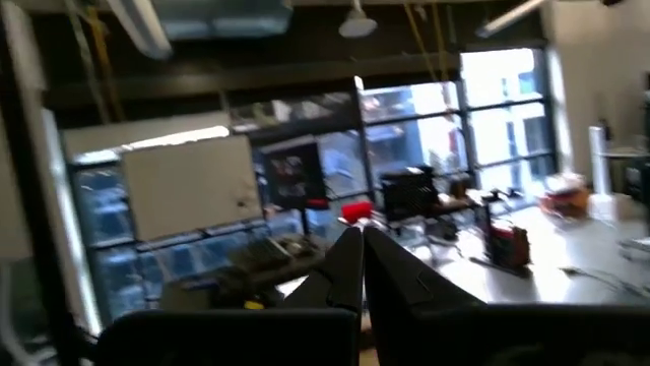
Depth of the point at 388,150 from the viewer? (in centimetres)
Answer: Roughly 437.6 centimetres.
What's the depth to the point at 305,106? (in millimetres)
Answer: 4011 millimetres, roughly.
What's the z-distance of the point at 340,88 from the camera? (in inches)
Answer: 162.1 inches, roughly.
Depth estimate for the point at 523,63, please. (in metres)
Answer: About 4.735 metres from the camera.
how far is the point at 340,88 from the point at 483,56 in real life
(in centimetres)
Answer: About 215.0 centimetres apart.
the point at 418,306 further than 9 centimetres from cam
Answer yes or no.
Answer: no
